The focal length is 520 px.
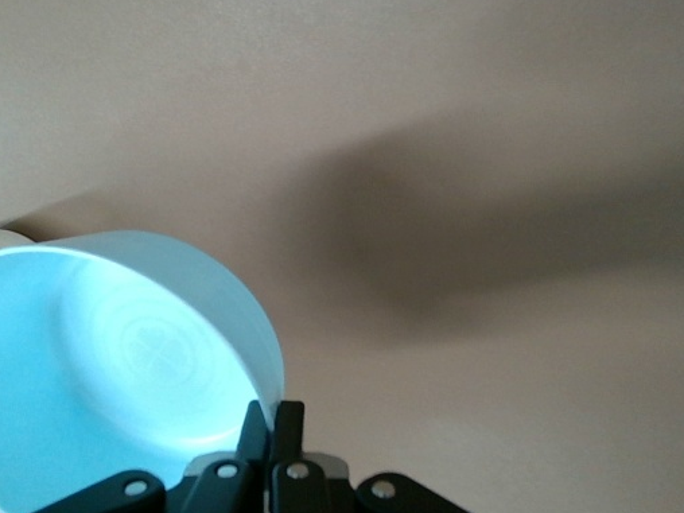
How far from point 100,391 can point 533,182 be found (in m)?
0.21

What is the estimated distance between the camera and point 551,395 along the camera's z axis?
29.7cm

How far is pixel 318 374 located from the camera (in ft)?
1.11

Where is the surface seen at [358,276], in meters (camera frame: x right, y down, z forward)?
(0.009, 0.011, 0.297)

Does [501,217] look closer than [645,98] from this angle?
No

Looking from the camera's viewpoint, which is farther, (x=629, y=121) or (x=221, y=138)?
(x=221, y=138)

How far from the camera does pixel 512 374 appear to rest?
29.9 cm

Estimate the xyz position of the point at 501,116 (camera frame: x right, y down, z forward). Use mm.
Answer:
(72, -63, 238)

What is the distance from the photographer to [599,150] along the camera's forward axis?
23.3 centimetres

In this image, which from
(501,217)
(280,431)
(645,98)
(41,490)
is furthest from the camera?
(501,217)

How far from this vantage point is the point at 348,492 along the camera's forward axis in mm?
118

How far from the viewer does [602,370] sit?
282mm

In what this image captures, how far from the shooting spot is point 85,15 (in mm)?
271

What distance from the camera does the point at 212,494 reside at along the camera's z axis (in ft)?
0.36

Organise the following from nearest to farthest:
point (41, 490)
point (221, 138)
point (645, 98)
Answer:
1. point (41, 490)
2. point (645, 98)
3. point (221, 138)

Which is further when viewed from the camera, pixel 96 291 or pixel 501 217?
pixel 501 217

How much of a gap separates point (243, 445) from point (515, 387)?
21.1 centimetres

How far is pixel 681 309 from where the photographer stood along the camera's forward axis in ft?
0.84

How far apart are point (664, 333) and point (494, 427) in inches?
4.26

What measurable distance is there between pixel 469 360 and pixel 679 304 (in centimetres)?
10.6

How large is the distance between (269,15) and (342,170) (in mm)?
83

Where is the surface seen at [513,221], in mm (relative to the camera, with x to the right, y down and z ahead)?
(83, -17, 258)

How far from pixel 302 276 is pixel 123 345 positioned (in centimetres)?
13.2
